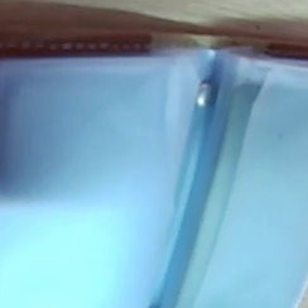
estimated 3D distance, the card holder at [101, 214] to pixel [289, 288] ... 0.093 m
depth to pixel [37, 109] ... 0.100 m
farther target (pixel [289, 288], pixel [66, 58]) ... pixel [289, 288]
the card holder at [101, 214] depth estimate ... 0.121 m
pixel [281, 300] depth ... 0.182 m
est. distance pixel [281, 300] to pixel [37, 109] ... 0.124 m
est. distance pixel [66, 58] to pixel [164, 217] ... 0.051 m
